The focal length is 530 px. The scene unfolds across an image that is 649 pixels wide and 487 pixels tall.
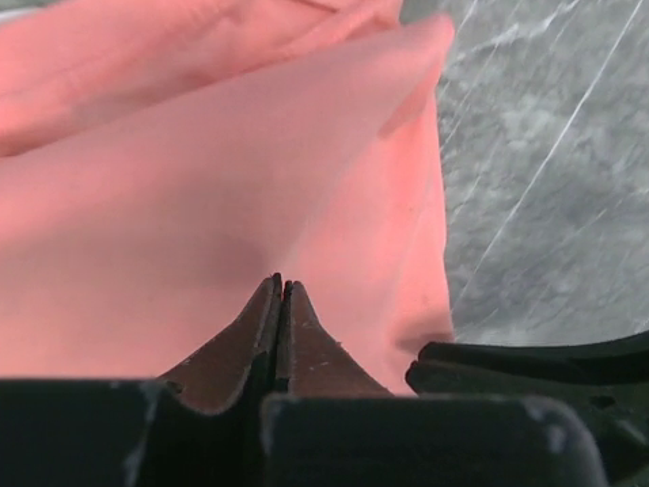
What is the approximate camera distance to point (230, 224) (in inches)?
7.47

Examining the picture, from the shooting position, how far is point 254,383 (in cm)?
7.8

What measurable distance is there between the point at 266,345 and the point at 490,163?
223mm

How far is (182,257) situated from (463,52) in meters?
0.16

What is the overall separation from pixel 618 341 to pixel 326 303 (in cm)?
12.6

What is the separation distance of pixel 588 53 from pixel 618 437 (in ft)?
0.68

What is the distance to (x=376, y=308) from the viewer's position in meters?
0.24

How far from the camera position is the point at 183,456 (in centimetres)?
4.6

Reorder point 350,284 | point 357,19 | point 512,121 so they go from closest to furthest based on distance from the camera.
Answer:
point 357,19
point 350,284
point 512,121

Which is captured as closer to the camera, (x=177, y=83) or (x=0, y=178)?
(x=0, y=178)

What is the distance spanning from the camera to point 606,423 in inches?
7.53

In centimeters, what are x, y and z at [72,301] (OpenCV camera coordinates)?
(-8.5, 2.0, 17.7)

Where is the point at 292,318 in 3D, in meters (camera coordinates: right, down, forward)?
(-0.007, 0.016, 0.112)

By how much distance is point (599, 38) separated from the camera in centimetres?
29.3

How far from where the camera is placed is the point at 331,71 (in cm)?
18.4

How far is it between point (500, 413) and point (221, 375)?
0.182ft

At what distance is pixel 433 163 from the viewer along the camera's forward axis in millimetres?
232

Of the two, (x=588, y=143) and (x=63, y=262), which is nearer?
(x=63, y=262)

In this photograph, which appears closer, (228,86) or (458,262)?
(228,86)

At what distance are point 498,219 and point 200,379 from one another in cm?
25.8

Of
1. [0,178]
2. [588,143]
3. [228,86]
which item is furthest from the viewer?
[588,143]

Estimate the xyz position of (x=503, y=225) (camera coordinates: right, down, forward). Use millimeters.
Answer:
(103, -10, 311)

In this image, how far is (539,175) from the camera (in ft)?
1.02
